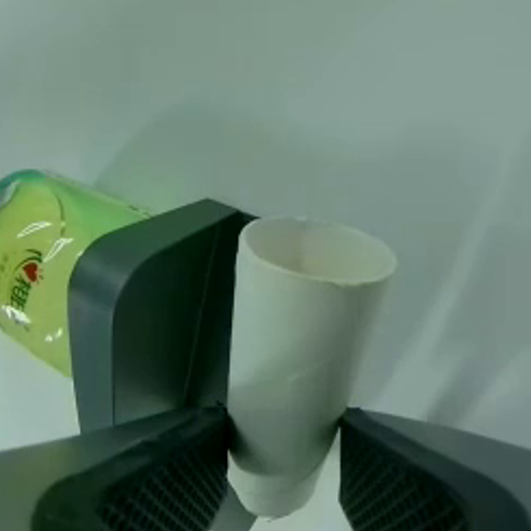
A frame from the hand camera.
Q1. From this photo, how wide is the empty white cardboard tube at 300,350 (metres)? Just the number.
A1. 0.035

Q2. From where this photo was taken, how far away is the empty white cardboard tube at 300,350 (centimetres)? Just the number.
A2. 7.7

